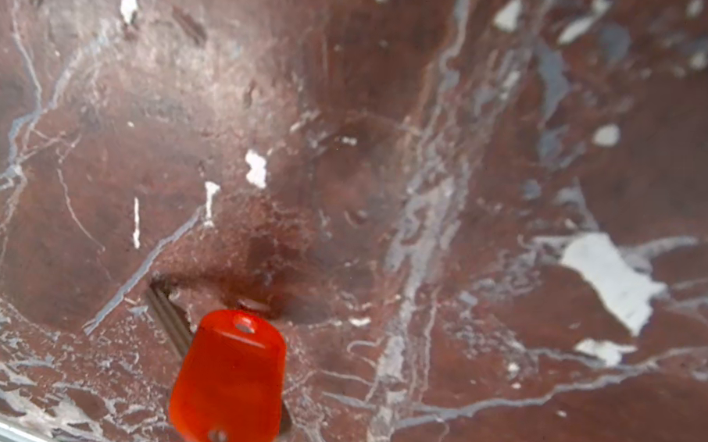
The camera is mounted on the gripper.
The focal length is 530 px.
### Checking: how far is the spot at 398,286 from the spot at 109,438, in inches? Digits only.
5.1

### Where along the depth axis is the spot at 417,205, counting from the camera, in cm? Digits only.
11.7

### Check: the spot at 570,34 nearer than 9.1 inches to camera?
Yep.

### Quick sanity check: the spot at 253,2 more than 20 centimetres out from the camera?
Nope.

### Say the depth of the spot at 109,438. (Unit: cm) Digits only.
18.3

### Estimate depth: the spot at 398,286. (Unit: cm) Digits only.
13.0

